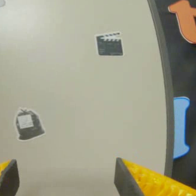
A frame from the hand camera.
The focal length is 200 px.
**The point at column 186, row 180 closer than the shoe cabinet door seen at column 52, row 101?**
No

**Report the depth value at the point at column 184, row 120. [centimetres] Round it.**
Approximately 79 cm

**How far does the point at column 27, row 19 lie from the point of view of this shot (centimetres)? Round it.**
Approximately 26 cm

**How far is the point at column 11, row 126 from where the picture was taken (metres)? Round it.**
Approximately 0.24 m

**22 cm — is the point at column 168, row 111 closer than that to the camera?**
No

